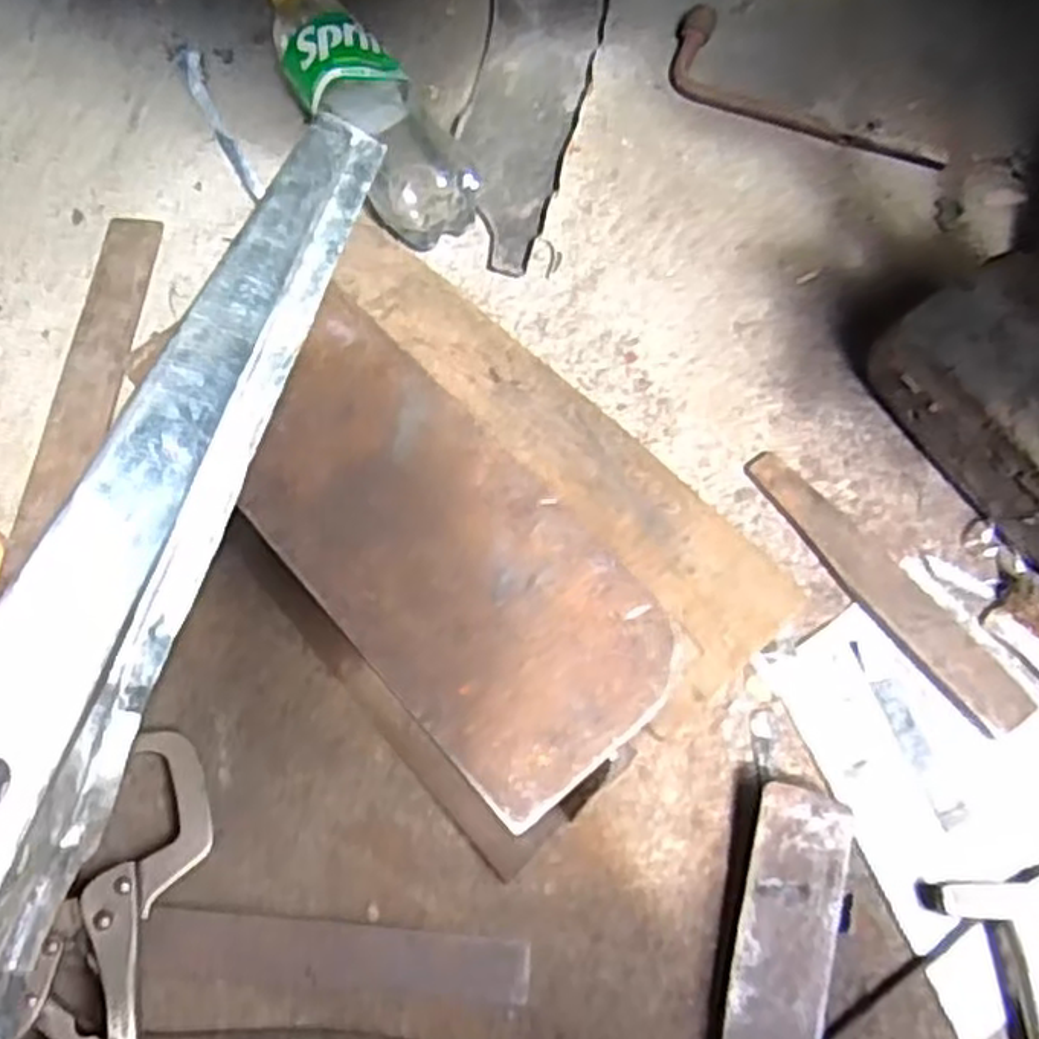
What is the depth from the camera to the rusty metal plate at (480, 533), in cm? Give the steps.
Edge pixels: (294, 370), (639, 734)
True size parallel to the image plane ~ 24.6 cm
Size in pixels = sqrt((639 - 294)**2 + (734 - 370)**2) = 502 px
Focal length ~ 970 px
Depth = focal length * true size / size in pixels = 970 * 24.6 / 502 = 47.5 cm
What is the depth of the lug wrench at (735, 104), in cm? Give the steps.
Edge pixels: (691, 7), (940, 170)
True size parallel to the image plane ~ 28.0 cm
Size in pixels = sqrt((940 - 691)**2 + (170 - 7)**2) = 298 px
Depth = focal length * true size / size in pixels = 970 * 28.0 / 298 = 91.1 cm
